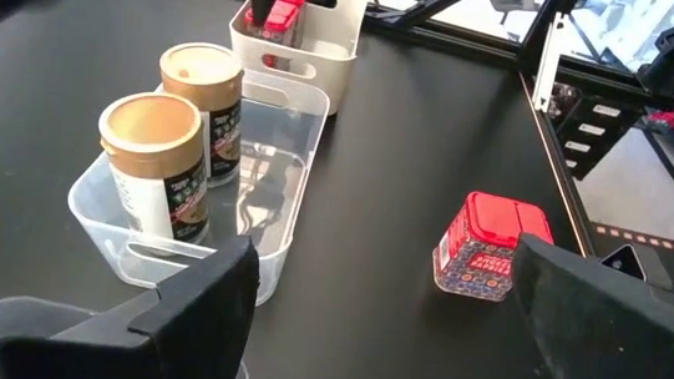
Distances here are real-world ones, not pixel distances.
1. Give me the direct distance from the spot at pixel 224,249 to the spot at pixel 359,71.
0.528 meters
2. If I'm looking through this camera, how far away is the loose red packet at 486,244?
0.297 meters
3. does the spot at pixel 13,120 sit closer to the lens than the spot at pixel 361,289 does
(Y/N)
N
4. I want the one farther from the camera, the spot at pixel 649,18 or the spot at pixel 171,338.
The spot at pixel 649,18
